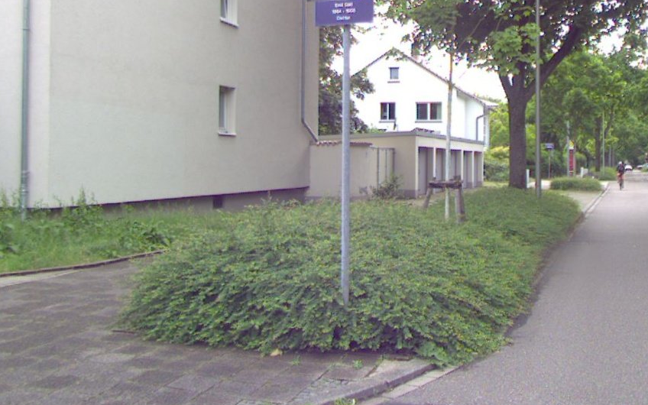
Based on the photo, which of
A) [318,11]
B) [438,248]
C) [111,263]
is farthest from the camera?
[111,263]

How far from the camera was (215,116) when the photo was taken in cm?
1918

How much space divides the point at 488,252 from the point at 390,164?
20.9m

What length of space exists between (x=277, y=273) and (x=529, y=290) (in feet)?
13.2

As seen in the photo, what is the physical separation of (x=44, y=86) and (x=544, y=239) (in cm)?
913

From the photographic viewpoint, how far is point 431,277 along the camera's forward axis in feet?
22.6

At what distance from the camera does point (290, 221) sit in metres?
6.90

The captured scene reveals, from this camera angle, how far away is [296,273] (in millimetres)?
6436

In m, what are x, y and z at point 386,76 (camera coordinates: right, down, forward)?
(4.69, -9.06, 55.52)

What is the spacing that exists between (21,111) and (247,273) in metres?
8.27

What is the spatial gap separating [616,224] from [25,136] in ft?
42.6

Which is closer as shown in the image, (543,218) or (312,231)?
(312,231)

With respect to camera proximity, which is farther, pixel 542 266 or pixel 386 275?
pixel 542 266

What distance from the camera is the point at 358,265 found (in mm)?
6520

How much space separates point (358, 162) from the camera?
997 inches

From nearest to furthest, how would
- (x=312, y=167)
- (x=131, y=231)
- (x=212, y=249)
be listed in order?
(x=212, y=249)
(x=131, y=231)
(x=312, y=167)

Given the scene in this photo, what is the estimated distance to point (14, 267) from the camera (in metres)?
9.56

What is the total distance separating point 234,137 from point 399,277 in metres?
13.6

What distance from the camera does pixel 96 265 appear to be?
10.1 metres

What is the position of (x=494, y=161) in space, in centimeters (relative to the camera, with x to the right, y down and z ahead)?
(1238, -286, 5382)

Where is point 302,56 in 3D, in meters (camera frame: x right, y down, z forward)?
(-0.68, -4.46, 23.75)

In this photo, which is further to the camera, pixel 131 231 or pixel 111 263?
pixel 131 231

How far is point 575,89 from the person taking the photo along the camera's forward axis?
41343 mm
